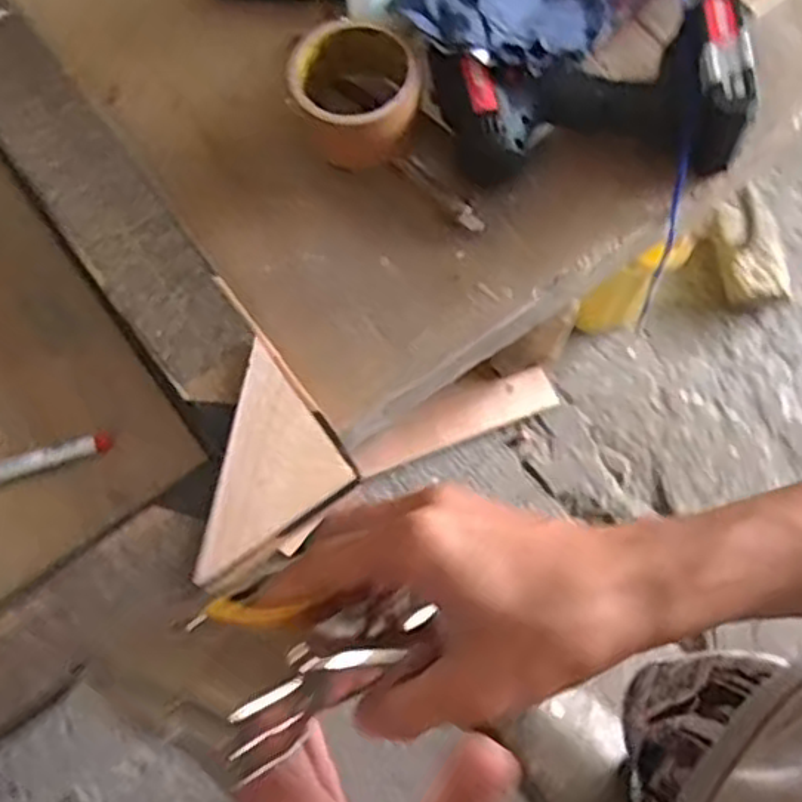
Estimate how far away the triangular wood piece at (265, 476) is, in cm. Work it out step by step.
Opposite edges: (260, 337), (197, 585)
Real span ≈ 15.3 cm
Span in the image = √((260 − 197)² + (585 − 337)²) = 256 px
Focal length ≈ 880 px
Depth = focal length × real span ÷ span in the image = 880 × 15.3 ÷ 256 = 52.6 cm
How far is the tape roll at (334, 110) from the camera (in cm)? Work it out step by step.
Opposite edges: (353, 20), (353, 170)
Real span ≈ 10.5 cm
Span in the image = 170 − 20 = 150 px
Depth = focal length × real span ÷ span in the image = 880 × 10.5 ÷ 150 = 61.6 cm
